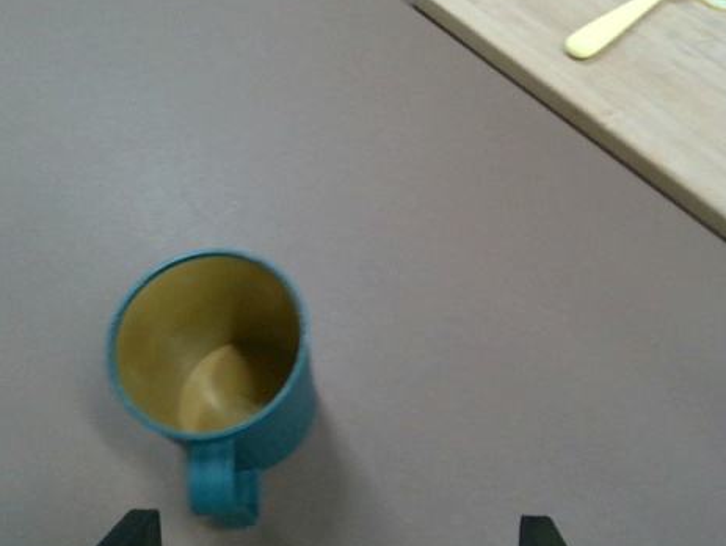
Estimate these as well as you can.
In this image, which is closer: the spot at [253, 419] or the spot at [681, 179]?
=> the spot at [253, 419]
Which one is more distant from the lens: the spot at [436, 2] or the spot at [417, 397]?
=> the spot at [436, 2]
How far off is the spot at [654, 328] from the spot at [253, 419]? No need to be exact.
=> around 0.25 m
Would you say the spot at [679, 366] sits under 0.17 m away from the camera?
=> no
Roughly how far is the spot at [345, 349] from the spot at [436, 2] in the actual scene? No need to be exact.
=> around 0.28 m
